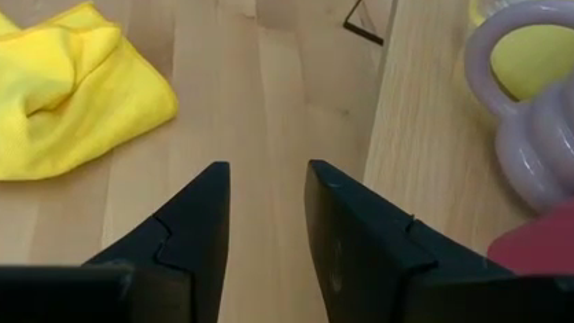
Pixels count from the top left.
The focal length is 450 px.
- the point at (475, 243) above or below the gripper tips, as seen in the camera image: below
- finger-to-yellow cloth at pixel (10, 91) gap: 28.5cm
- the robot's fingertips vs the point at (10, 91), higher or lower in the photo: lower
